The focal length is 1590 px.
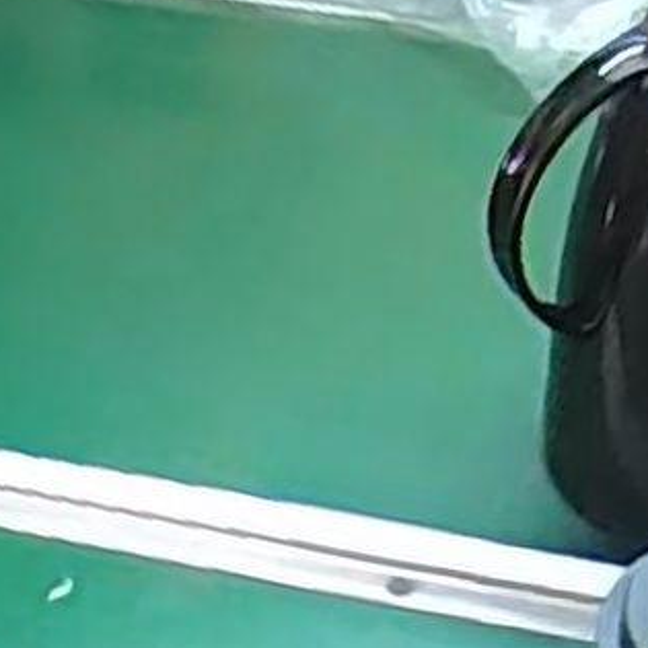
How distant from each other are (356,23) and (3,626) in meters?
0.605

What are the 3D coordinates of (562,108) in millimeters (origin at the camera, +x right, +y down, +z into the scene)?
(85, -77, 569)

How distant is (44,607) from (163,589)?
4.6 centimetres

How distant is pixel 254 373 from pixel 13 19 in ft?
1.005

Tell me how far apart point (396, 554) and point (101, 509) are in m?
0.123

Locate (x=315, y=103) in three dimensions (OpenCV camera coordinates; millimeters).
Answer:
(-4, -127, 940)

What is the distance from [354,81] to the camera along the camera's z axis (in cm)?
95.8

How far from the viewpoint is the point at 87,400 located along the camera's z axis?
3.460ft

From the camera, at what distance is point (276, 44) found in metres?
1.037

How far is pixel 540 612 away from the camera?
598 mm

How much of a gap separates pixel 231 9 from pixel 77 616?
59.1cm

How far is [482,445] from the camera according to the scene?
2.990 ft

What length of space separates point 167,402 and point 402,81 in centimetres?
25.3

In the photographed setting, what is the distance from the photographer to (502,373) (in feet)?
2.894

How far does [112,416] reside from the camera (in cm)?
104.9

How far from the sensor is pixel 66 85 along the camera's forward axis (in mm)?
1060

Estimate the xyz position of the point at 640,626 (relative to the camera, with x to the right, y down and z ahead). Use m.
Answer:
(0.096, 0.092, 0.475)

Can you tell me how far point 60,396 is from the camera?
1.062 m
